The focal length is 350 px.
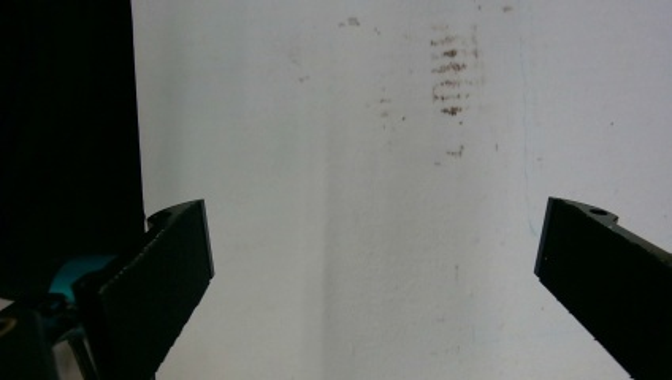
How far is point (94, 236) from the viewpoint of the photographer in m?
0.277

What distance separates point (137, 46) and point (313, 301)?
232 millimetres

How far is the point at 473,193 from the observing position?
0.278 m

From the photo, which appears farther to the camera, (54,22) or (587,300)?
(54,22)

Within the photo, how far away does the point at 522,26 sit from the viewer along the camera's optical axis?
279 millimetres

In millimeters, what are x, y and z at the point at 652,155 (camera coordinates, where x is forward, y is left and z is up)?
(294, -272, 29)

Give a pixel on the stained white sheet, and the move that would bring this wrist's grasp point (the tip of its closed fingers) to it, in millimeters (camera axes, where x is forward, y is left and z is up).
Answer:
(357, 197), offset (156, -8, 1)

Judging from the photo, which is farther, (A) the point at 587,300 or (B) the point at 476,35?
(B) the point at 476,35

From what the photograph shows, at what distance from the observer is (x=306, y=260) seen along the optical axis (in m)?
0.266

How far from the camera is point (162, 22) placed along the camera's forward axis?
25.3 centimetres

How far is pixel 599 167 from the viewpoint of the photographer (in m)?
0.289

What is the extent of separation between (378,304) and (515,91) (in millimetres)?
206

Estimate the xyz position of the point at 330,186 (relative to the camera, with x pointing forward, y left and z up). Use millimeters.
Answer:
(266, 4, 3)

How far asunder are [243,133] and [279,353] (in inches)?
6.77

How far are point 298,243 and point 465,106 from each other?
0.560ft

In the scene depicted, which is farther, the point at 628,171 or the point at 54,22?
the point at 628,171

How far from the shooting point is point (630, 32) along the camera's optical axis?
28.9 centimetres

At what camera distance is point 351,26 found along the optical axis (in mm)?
266
